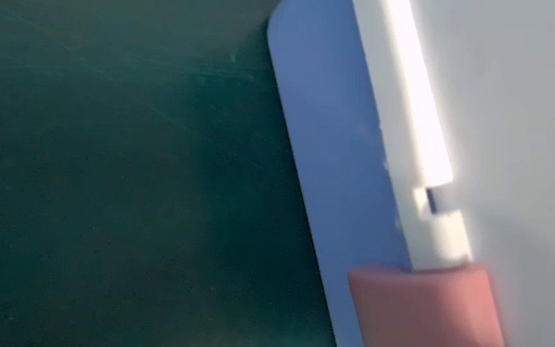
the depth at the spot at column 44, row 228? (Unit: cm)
13.0 centimeters
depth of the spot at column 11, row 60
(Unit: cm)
13.1 centimeters
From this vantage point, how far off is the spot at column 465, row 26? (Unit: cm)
8.6 centimeters
